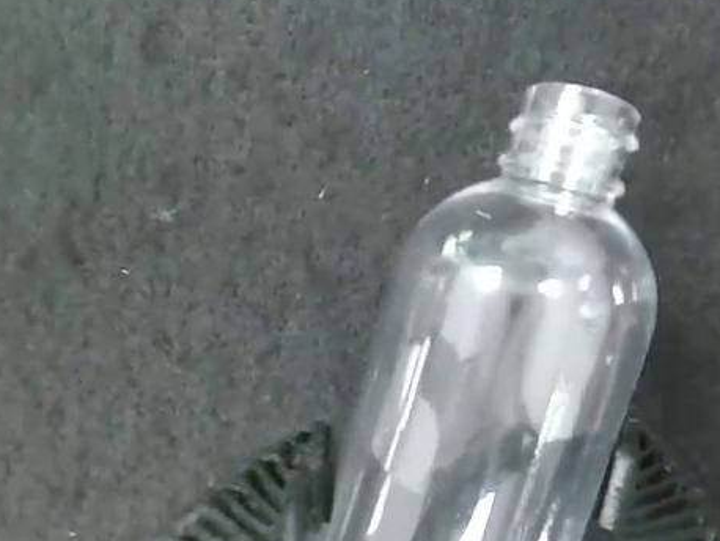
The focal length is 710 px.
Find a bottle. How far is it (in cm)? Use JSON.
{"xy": [517, 323], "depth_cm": 12.5}
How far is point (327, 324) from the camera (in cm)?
14.1
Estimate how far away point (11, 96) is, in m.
0.152
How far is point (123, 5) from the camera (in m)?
0.142
